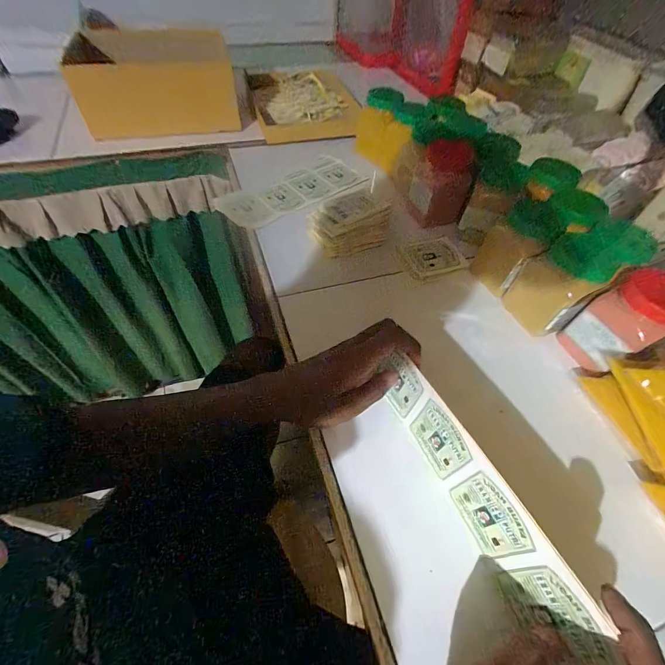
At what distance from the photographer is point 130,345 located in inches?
36.41

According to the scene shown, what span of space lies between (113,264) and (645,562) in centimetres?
94.9

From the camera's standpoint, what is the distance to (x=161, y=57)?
60.5cm

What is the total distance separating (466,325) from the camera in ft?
1.345

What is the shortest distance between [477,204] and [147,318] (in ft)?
2.730

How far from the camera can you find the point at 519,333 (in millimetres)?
405

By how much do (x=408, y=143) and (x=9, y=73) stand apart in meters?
0.976

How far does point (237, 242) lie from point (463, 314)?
0.610 m

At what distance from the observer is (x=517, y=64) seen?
663 mm

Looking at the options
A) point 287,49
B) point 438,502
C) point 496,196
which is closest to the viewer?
point 496,196

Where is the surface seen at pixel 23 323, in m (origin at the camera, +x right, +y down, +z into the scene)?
(-0.725, -0.021, 0.771)

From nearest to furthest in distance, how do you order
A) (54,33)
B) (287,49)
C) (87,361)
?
(54,33) < (87,361) < (287,49)

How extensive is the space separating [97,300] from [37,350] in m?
0.216

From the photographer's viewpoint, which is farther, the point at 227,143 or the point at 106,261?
the point at 106,261

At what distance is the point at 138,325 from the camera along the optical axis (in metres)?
0.892

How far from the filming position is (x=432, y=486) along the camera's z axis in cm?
54.6

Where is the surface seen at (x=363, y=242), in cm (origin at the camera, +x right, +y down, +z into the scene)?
(4.3, -12.5, 45.7)

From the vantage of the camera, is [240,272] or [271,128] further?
[240,272]

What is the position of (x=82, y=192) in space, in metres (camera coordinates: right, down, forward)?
(-0.462, -0.259, 0.607)

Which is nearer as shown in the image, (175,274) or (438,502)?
(438,502)

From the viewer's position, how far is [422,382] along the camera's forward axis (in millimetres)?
278

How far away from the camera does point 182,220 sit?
2.336ft

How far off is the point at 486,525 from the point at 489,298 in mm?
274
